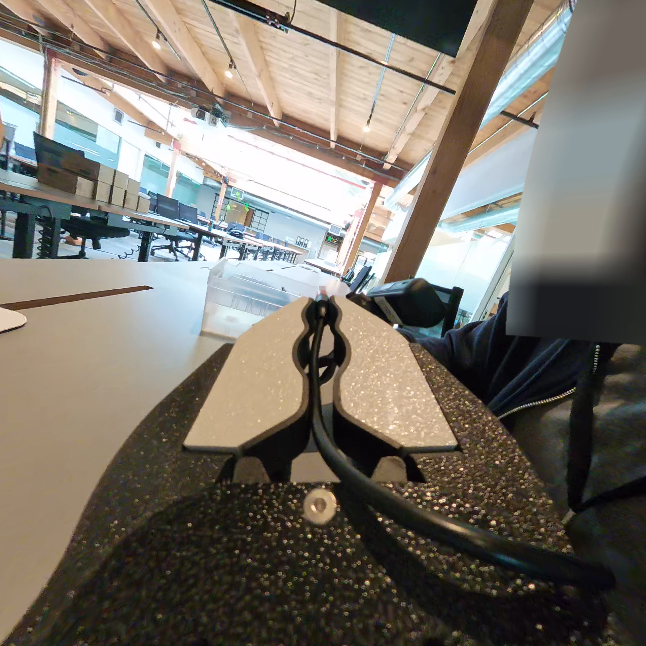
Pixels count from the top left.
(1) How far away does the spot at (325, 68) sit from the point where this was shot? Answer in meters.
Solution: 3.906m.
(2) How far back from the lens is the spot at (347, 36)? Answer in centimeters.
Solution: 319.0cm.
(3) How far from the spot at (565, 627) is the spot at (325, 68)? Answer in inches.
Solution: 211.2in.
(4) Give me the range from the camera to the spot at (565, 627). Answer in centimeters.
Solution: 3.7cm.
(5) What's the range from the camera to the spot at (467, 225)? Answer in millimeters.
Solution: 4148mm.
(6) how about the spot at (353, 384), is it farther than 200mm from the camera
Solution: No.
